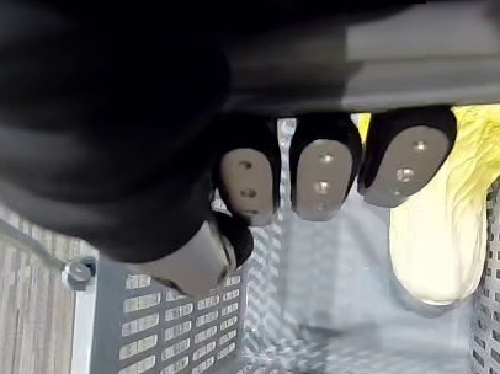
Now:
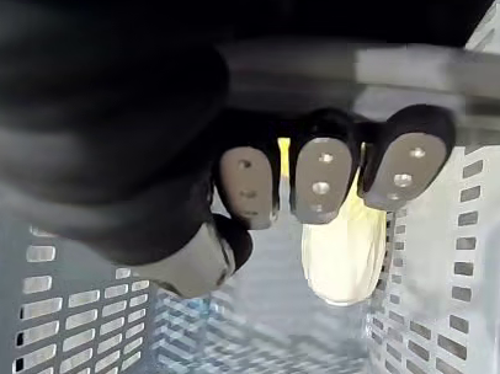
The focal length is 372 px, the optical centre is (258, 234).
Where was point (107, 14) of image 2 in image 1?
on the gripper
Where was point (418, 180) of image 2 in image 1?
on the gripper
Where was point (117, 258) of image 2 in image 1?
on the gripper
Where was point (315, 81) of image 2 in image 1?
on the gripper
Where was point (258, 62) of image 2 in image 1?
on the gripper
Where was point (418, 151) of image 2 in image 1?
on the gripper
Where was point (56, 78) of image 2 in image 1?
on the gripper
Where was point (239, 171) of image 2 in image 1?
on the gripper
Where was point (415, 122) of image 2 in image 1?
on the gripper
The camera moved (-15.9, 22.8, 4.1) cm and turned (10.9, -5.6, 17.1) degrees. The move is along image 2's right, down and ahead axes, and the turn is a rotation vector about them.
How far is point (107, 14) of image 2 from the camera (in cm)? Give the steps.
In image 1: it moves with the camera, so can't triangulate
Estimated depth ≈ 4.3 cm
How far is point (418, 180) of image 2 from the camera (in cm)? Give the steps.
In image 1: it moves with the camera, so can't triangulate
Estimated depth ≈ 8.4 cm
